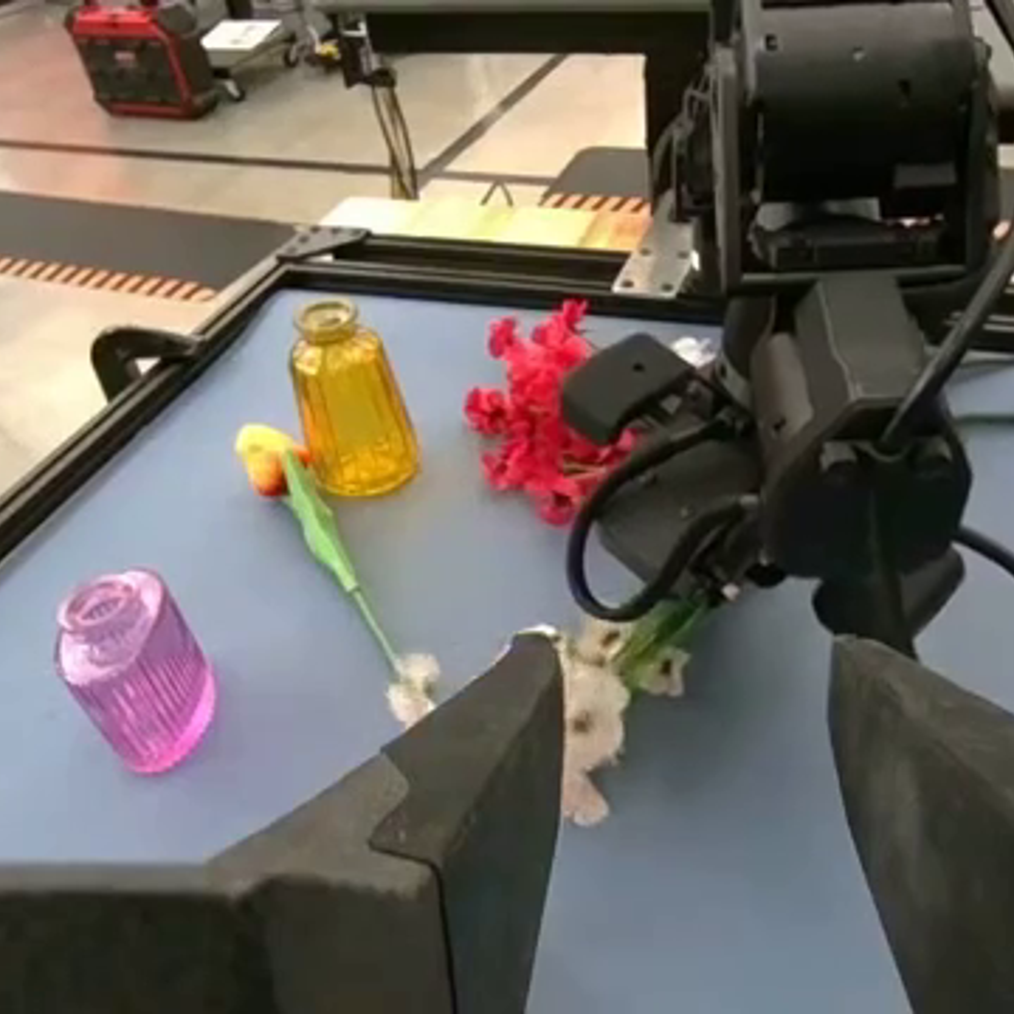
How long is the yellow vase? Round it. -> 5 in
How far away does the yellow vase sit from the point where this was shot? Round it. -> 20 in
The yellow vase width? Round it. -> 2 in
